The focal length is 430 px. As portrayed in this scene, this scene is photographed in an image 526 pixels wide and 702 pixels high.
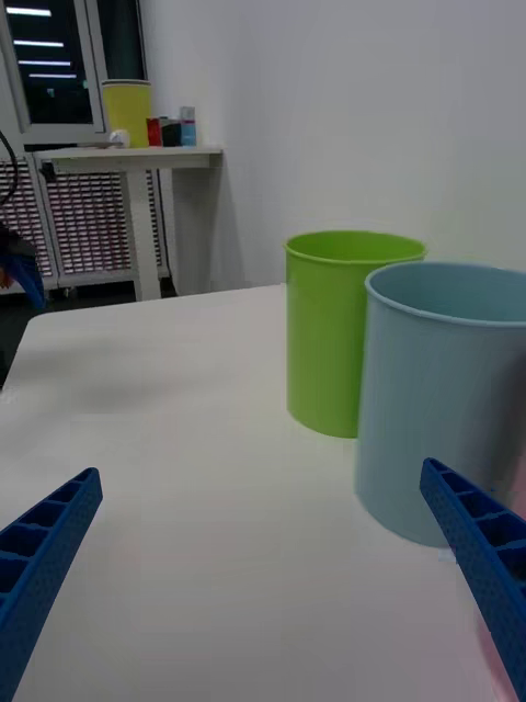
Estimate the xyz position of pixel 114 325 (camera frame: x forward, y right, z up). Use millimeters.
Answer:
(886, -296, 60)

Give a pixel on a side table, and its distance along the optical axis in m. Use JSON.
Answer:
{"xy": [126, 166], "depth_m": 1.518}

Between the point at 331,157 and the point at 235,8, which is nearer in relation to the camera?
the point at 331,157

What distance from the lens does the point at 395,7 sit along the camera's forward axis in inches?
23.52

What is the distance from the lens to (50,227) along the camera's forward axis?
10.975 feet

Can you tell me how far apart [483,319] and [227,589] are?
342mm

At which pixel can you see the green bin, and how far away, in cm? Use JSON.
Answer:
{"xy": [341, 329], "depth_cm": 46.7}

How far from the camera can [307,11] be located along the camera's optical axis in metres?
0.826

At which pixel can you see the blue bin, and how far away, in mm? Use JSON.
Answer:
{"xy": [450, 406], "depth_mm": 320}

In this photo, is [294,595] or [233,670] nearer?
[233,670]

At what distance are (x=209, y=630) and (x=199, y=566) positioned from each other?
5.8 cm

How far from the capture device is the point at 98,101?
3285mm

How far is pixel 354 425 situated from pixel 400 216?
335 mm

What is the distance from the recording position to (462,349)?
0.972ft

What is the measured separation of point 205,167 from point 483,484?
5.265ft

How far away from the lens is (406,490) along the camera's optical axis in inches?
14.73

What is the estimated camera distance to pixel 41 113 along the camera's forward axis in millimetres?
3238

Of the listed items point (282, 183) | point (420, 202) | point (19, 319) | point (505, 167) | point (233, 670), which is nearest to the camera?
point (233, 670)

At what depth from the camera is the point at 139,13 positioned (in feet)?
9.631

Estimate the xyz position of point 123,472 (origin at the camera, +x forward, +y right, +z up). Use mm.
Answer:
(487, -153, -133)
